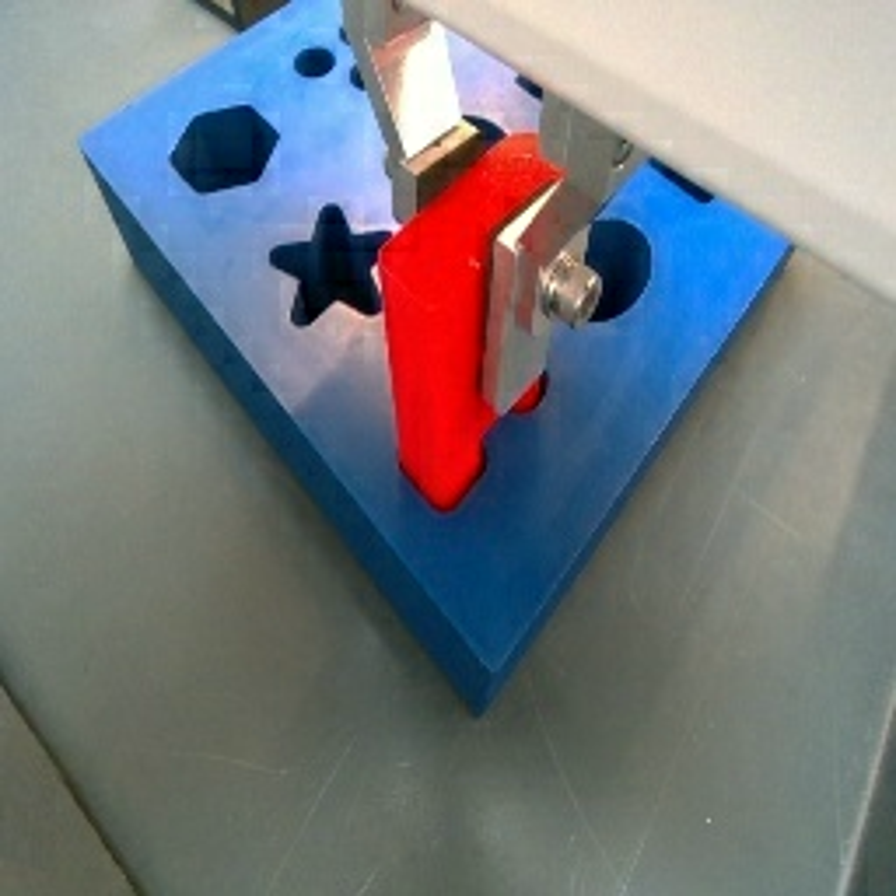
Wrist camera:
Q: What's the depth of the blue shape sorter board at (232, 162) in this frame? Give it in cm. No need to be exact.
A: 25 cm.
